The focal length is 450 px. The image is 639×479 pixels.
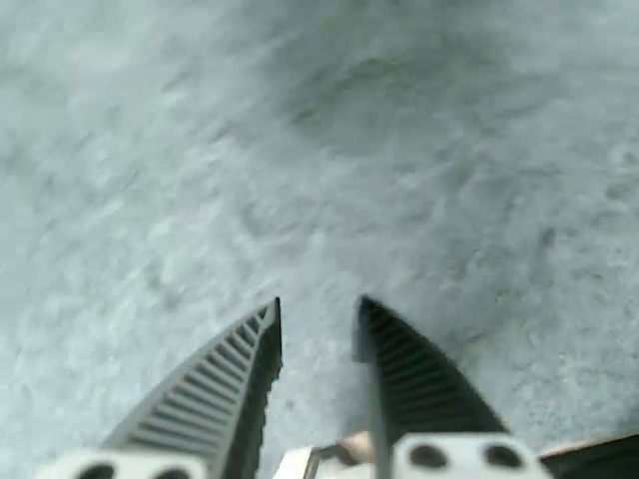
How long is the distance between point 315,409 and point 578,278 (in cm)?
13.6

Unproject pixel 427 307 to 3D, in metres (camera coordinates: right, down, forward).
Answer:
(0.050, 0.031, 0.205)

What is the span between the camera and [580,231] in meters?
0.19

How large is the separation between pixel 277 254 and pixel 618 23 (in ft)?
0.50

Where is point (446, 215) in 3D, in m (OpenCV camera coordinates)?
(0.054, -0.011, 0.188)

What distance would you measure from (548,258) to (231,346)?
0.498 feet

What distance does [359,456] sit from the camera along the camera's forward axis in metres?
0.24

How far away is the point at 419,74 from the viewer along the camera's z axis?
166mm

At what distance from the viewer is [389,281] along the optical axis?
19.9 centimetres

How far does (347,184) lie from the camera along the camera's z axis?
181 mm

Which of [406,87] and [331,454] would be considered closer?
[406,87]

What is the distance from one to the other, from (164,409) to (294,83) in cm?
12.2

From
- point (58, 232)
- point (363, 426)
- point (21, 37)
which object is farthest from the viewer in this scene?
point (363, 426)

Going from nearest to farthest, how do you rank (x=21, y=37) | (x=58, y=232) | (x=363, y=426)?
1. (x=21, y=37)
2. (x=58, y=232)
3. (x=363, y=426)

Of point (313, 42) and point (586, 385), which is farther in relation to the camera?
point (586, 385)

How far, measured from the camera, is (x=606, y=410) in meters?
0.23

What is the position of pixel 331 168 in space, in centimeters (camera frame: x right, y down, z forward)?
(0.6, -2.9, 17.8)

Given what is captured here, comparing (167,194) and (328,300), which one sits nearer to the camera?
(167,194)

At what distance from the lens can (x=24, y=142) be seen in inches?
6.75

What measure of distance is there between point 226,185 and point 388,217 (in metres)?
0.07

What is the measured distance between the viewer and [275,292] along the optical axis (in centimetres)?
19.8

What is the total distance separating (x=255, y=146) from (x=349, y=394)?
12.6cm

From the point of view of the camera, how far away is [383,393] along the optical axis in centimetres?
9.2
